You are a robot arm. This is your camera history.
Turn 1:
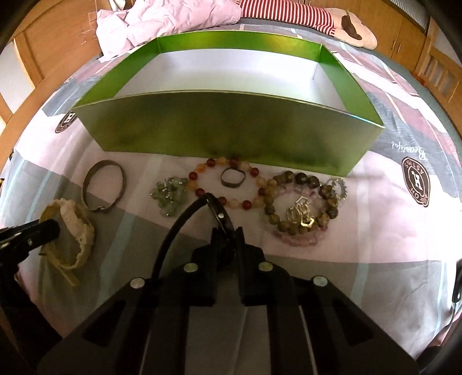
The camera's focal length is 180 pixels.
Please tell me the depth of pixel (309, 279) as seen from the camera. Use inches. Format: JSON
{"result_in": 4.3}
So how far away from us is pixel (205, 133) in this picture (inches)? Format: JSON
{"result_in": 5.1}
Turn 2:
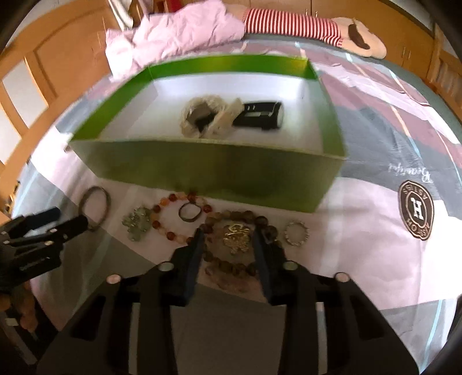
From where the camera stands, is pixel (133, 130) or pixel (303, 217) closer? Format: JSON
{"result": "pixel (303, 217)"}
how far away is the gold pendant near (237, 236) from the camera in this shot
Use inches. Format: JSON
{"result_in": 5.5}
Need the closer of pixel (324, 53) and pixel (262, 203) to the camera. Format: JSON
{"result": "pixel (262, 203)"}
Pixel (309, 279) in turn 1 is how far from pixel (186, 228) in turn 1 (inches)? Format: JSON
{"result_in": 4.0}
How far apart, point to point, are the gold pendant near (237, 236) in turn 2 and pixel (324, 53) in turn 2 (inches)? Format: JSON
{"result_in": 25.2}
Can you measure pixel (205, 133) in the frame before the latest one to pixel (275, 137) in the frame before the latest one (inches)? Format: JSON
{"result_in": 2.1}
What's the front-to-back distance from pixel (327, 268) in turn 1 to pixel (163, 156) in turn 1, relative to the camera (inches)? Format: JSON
{"result_in": 2.0}
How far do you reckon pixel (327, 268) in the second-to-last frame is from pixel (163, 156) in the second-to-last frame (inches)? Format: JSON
{"result_in": 6.9}
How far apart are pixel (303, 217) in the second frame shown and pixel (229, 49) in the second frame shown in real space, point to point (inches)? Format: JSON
{"result_in": 22.3}
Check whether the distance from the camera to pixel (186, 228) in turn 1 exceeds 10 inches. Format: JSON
{"result": false}
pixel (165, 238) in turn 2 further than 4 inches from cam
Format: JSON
{"result": true}
